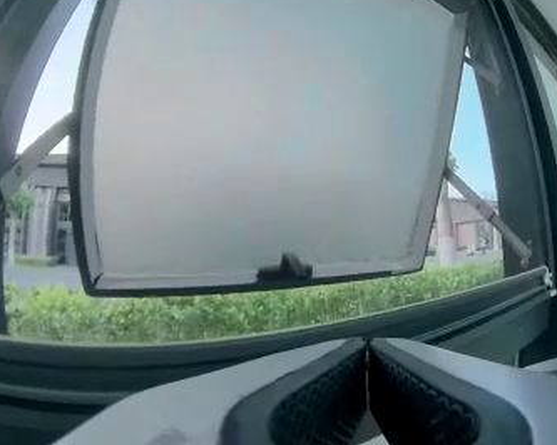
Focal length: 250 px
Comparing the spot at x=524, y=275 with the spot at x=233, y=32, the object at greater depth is the spot at x=233, y=32.
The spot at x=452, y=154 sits 54 centimeters from the camera.
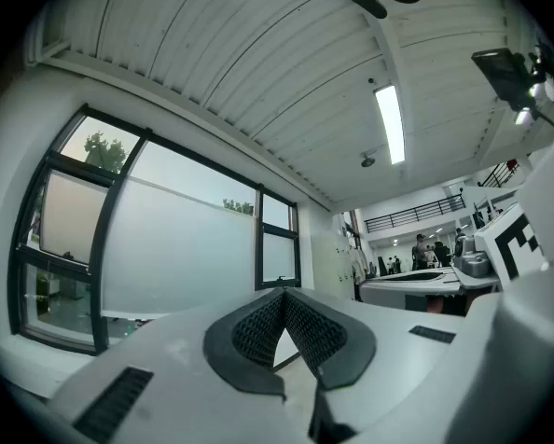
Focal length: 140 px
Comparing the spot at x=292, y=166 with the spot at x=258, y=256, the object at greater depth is the spot at x=292, y=166.
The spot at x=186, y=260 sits 126 centimeters from the camera.
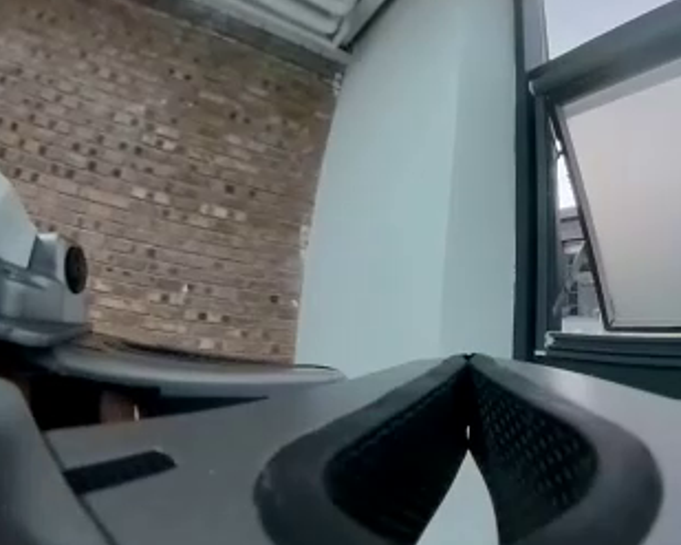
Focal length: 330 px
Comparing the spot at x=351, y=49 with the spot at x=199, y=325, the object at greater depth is the spot at x=351, y=49.
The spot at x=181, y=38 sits 151 centimeters from the camera.
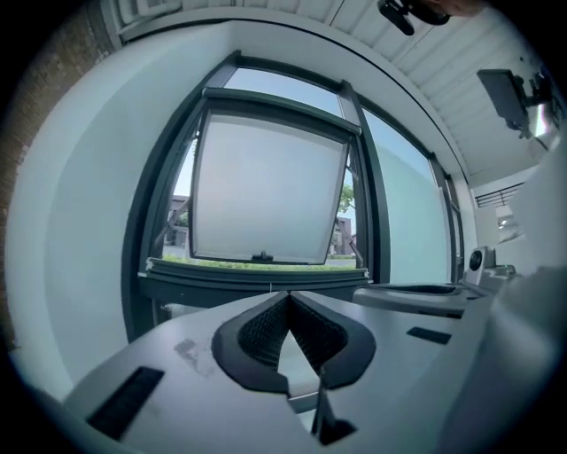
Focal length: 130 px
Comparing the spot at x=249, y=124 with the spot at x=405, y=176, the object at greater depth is the spot at x=405, y=176.
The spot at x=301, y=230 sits 78 centimeters from the camera.
